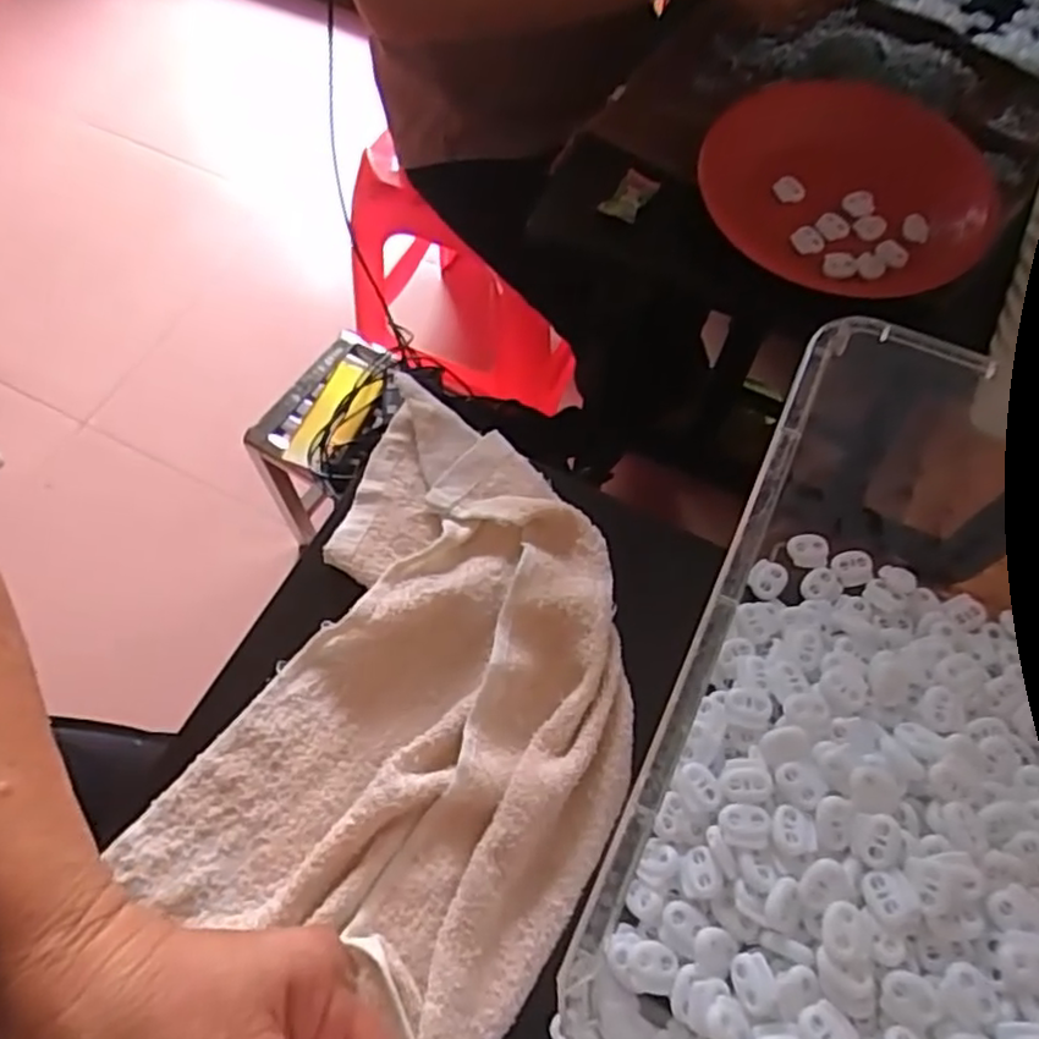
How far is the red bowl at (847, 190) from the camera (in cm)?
55.2
